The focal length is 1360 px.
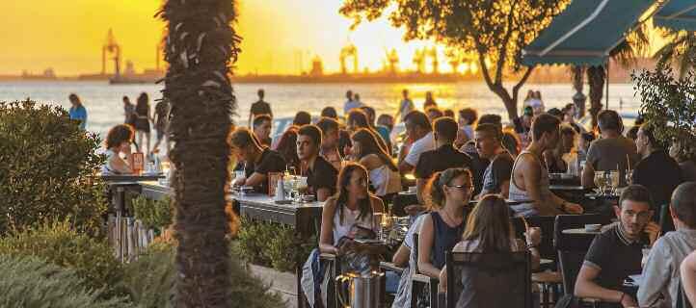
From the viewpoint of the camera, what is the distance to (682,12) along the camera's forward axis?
14.1 metres

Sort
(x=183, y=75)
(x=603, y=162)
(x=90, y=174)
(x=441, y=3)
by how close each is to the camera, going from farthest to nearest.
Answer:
(x=441, y=3), (x=603, y=162), (x=90, y=174), (x=183, y=75)

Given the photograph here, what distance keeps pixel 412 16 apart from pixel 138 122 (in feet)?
32.3

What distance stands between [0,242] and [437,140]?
515 centimetres

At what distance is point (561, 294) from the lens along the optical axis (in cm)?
1016

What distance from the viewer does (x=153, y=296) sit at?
6.69 m

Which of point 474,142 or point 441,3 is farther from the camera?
point 441,3

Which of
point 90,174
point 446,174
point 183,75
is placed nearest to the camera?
point 183,75

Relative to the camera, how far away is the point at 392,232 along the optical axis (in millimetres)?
9609

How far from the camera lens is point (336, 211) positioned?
377 inches

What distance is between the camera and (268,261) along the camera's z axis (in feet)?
39.5

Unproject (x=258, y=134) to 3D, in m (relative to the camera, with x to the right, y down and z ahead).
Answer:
(-0.99, -0.22, 15.09)

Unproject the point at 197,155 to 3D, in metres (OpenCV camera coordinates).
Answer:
(-0.64, 0.01, 5.80)

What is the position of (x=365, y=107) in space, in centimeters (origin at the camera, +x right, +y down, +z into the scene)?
(32, -84, 2448)

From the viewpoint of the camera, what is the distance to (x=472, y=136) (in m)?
17.0

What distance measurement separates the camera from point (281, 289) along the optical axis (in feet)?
38.1

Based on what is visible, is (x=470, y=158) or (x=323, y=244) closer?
(x=323, y=244)

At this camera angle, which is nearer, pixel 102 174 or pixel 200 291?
pixel 200 291

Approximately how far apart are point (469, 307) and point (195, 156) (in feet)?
7.36

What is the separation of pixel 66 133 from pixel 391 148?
1129 centimetres

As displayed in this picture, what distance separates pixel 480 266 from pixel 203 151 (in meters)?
2.16

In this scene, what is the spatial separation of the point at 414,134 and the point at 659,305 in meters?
7.18

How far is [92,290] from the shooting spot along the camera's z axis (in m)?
6.54
